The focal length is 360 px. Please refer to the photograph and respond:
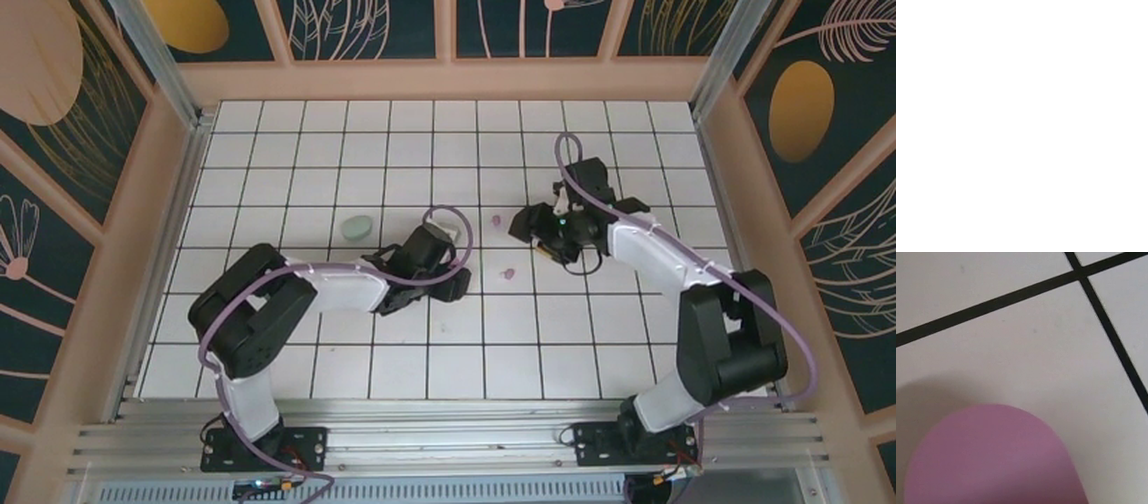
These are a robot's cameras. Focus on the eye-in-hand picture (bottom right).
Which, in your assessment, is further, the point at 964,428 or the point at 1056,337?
the point at 1056,337

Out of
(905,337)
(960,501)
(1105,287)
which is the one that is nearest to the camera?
(960,501)

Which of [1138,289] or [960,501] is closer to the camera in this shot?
[960,501]

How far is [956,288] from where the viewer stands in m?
0.113

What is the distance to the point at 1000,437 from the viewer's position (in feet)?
0.267

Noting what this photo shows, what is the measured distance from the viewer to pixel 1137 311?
12.8cm

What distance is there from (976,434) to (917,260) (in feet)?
0.206

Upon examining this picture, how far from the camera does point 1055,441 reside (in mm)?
84

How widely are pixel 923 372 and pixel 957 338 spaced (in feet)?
0.048

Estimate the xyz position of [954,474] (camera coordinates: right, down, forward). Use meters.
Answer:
(-0.015, 0.021, 0.076)

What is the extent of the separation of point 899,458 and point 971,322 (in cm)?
4.6

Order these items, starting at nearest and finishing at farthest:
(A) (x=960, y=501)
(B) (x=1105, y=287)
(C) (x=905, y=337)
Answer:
(A) (x=960, y=501), (C) (x=905, y=337), (B) (x=1105, y=287)

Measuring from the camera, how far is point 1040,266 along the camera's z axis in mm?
123

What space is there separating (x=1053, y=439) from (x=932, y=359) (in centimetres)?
4.4

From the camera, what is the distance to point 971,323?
11.1 centimetres

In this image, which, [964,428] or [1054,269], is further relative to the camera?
[1054,269]

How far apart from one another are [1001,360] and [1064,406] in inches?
0.95

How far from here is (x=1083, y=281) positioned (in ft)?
0.412

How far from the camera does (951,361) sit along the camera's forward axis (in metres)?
0.107

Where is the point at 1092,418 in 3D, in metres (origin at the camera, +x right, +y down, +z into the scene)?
(0.021, 0.013, 0.114)

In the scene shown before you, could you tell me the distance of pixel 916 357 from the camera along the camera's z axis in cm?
10.4

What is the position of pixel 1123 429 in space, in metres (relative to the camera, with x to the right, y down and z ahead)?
(0.032, 0.016, 0.116)

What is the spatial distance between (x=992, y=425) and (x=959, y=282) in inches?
2.10
